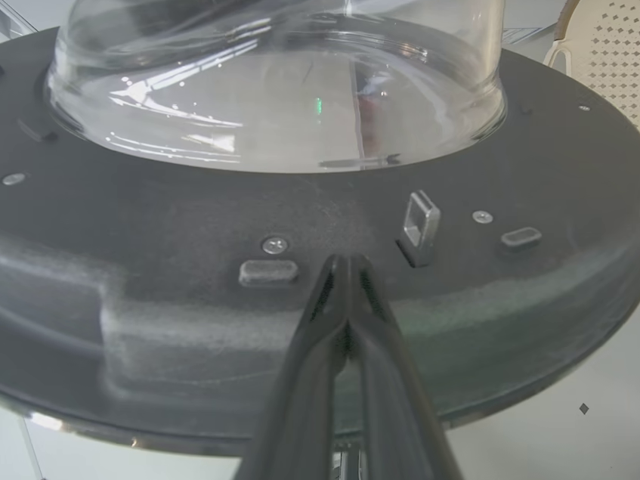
(1) I wonder if pixel (611, 471) is further away from the camera than pixel (551, 403).
Solution: No
(2) depth of pixel (595, 454)
Solution: 0.477 m
(3) Need depth of pixel (610, 470) from the camera.
Solution: 0.456 m
(4) Estimate the real-world distance between pixel (610, 470) and pixel (611, 471).
Solution: 0.002 m
(5) Please determine how far apart pixel (595, 454) and pixel (551, 403) are.
Solution: 0.083 m
